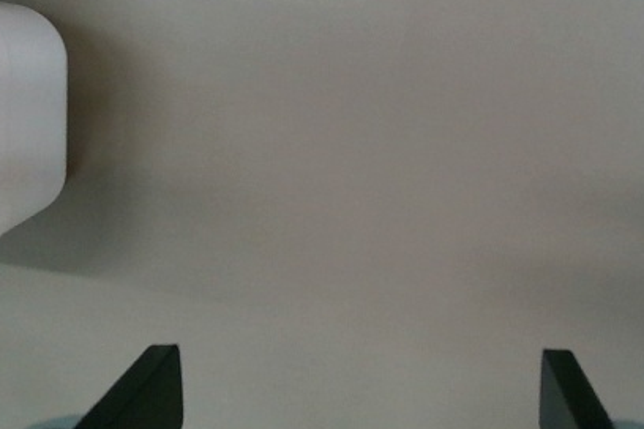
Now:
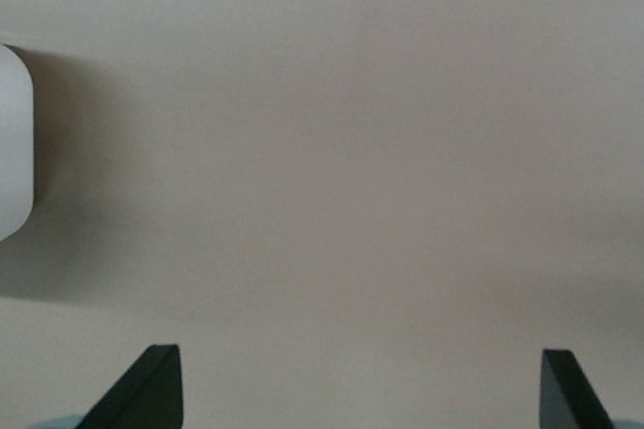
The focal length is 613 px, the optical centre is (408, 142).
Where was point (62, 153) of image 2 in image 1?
[96, 126]
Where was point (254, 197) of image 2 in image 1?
[294, 179]
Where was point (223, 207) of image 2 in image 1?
[261, 187]
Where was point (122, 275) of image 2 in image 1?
[155, 253]
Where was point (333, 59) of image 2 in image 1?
[382, 35]
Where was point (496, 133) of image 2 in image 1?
[553, 120]
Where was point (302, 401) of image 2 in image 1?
[336, 390]
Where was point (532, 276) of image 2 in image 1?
[584, 273]
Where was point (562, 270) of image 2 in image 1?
[617, 268]
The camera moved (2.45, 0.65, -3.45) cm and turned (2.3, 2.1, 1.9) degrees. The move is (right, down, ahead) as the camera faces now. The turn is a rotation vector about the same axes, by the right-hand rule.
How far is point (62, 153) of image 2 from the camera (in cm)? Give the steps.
Match in image 1: (96, 126)
Lens distortion: small
Corrected for the turn = (96, 126) rotated by (-2.3, -2.1, -1.9) degrees = (67, 161)
Shift in y = 161 - 153 = 8 px, too small to triangulate
Depth by eye: about 60.2 cm
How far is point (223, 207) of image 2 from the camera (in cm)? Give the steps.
Match in image 1: (261, 187)
Lens distortion: small
Corrected for the turn = (261, 187) rotated by (-2.3, -2.1, -1.9) degrees = (238, 218)
Shift in x = 238 - 223 = 15 px
Pixels from centre = 238 - 408 = -170 px
Depth = (focal length * move right - pixels from centre * move ahead) / shift = (613 * 2.45 - (-170) * (-3.45)) / 15 = (1501.85 - 586.5) / 15 = 915.35 / 15 = 61.0 cm
